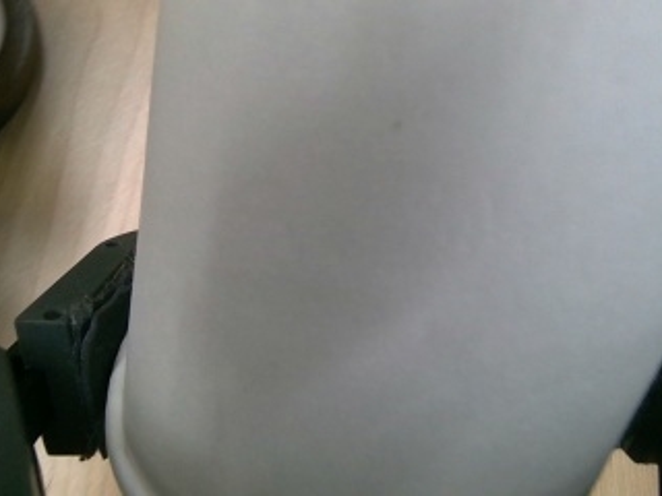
[request] What depth would a depth sensor at the camera report for the table at (x=42, y=176)? Report lengths in cm. Just the number.
[reply] 14.8
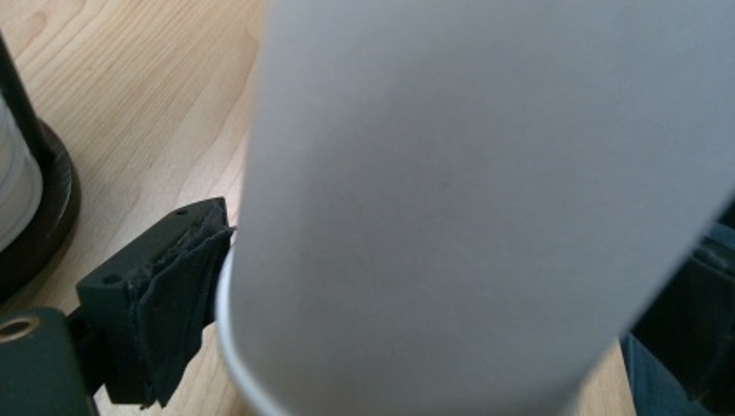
[request] What depth would a depth sensor at the camera report for the spot at (x=143, y=356)? Report lengths in cm. Just the number.
[reply] 6.4
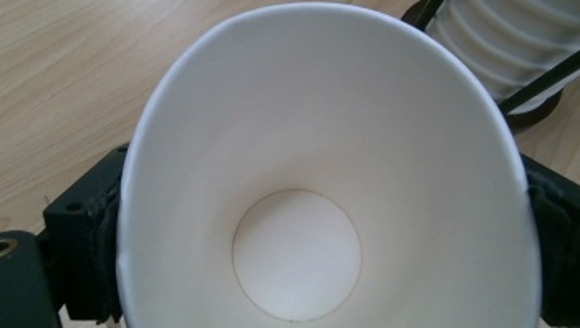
[request] What depth would a depth sensor at the camera report for the cup at (x=297, y=259)? Report lengths in cm. Just the number.
[reply] 15.2
